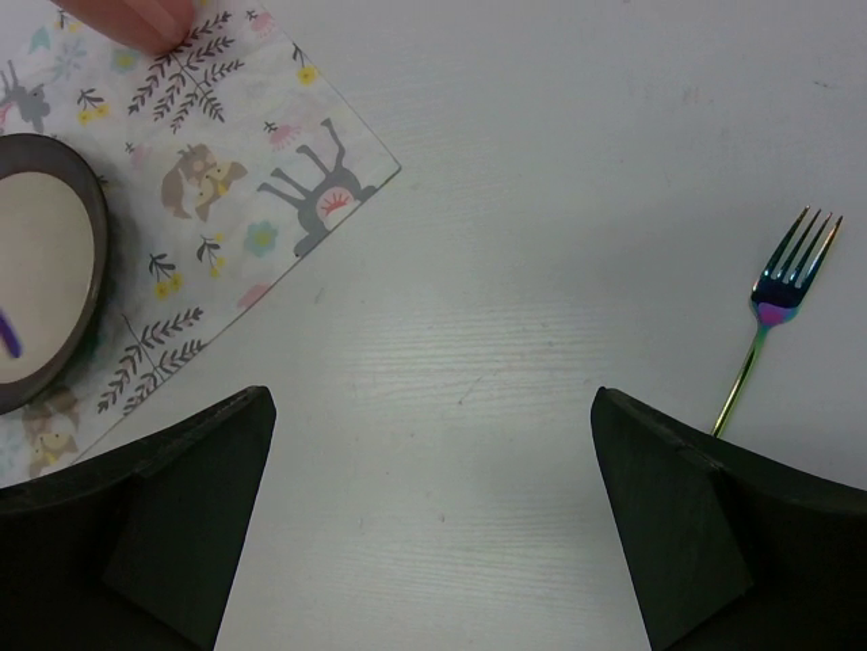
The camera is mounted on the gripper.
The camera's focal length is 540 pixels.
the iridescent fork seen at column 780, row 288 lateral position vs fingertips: 18.2cm right
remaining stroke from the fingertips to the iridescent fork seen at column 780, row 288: 11.3cm
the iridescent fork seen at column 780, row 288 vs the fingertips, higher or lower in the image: higher
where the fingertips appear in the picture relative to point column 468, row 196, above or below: below
